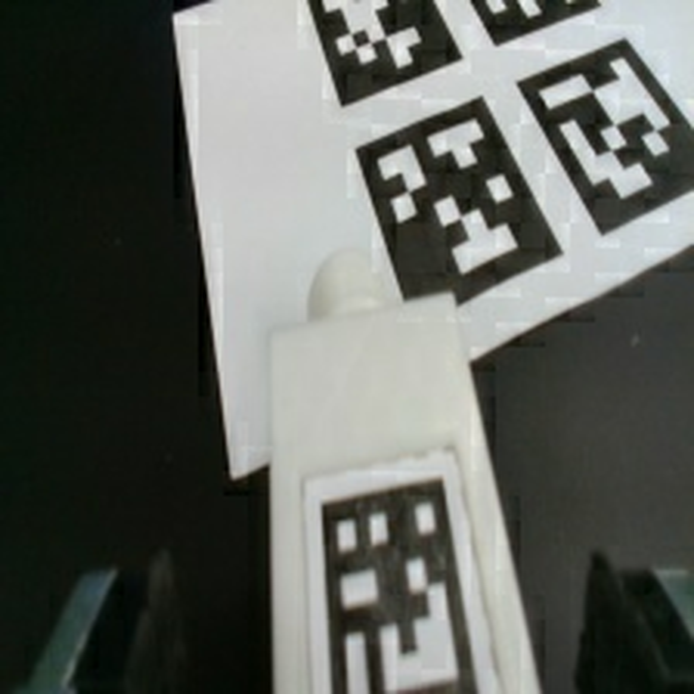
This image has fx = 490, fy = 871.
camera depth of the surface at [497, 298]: 5.4 inches
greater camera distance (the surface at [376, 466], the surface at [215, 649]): the surface at [215, 649]
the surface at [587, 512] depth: 4.4 inches
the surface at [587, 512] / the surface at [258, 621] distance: 3.0 inches
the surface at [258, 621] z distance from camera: 4.1 inches
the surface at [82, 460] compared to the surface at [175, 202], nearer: the surface at [82, 460]
